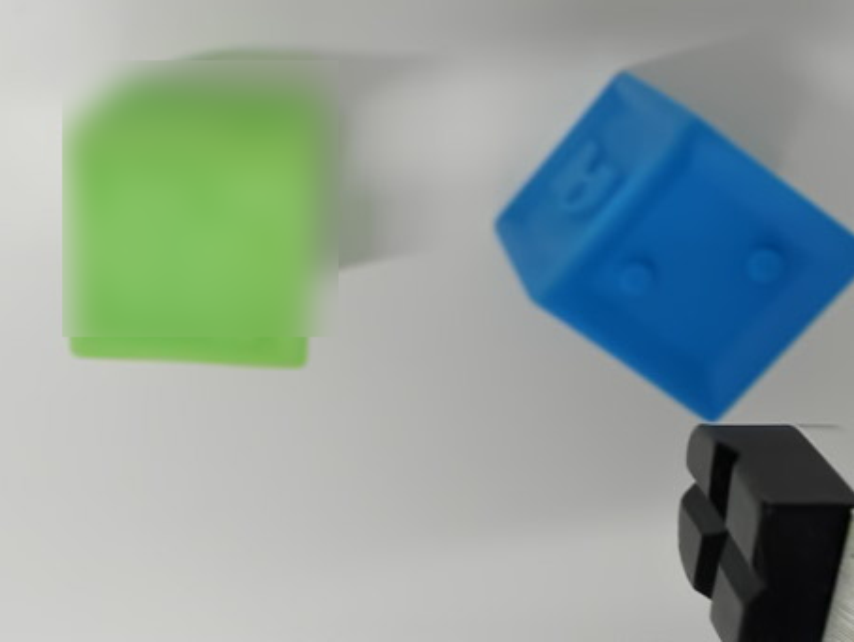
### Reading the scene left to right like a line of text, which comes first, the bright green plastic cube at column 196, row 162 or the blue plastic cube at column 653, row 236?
The bright green plastic cube.

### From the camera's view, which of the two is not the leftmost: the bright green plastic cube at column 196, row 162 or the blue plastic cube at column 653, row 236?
The blue plastic cube.

